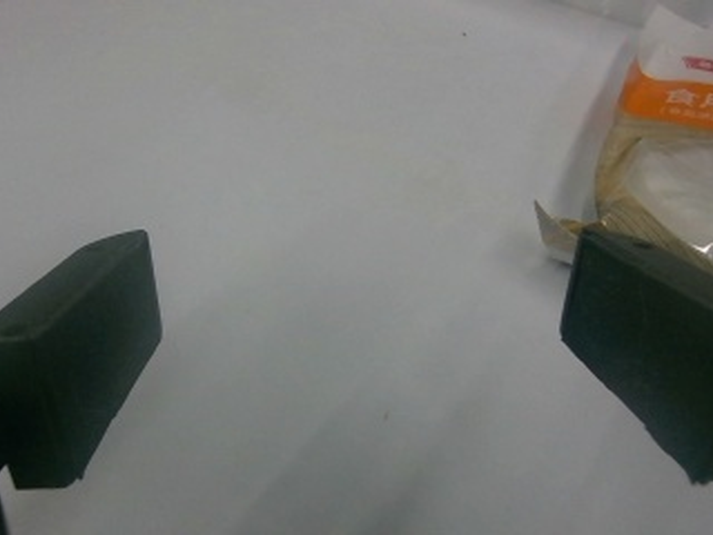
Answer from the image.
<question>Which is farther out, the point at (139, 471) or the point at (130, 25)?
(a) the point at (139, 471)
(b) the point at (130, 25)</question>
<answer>b</answer>
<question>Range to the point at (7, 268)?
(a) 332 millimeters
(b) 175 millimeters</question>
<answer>b</answer>
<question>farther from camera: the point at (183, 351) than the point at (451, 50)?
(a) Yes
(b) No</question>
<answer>b</answer>
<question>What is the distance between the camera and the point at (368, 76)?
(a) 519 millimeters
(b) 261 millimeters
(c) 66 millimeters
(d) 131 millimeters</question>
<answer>b</answer>
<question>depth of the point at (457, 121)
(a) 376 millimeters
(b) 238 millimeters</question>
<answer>b</answer>
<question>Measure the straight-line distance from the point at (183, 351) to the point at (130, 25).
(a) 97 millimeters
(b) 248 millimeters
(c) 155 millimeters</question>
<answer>b</answer>
